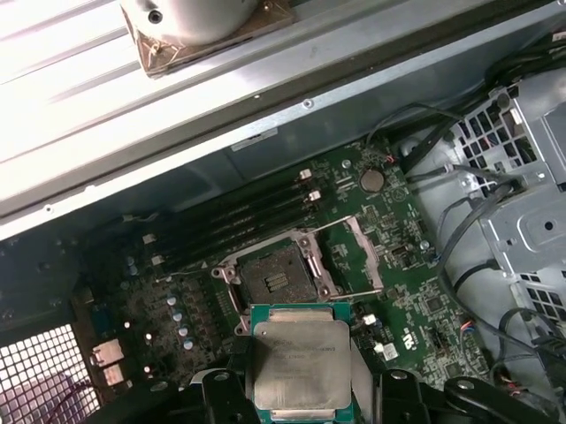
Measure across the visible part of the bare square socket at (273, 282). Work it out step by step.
Physical size ≈ 5.5 cm
Edges: (248, 293), (306, 270)
Size in the image = √((306 - 248)² + (293 - 270)²) = 62 px
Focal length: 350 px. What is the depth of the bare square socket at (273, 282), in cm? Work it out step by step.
Depth = focal length · physical size / size in the image = 350 · 5.5 / 62 = 31.0 cm
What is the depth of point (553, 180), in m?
0.237
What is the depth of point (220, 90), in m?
0.346
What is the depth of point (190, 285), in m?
0.308
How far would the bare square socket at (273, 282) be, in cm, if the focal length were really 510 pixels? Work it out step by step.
Depth = focal length · physical size / size in the image = 510 · 5.5 / 62 = 45.2 cm
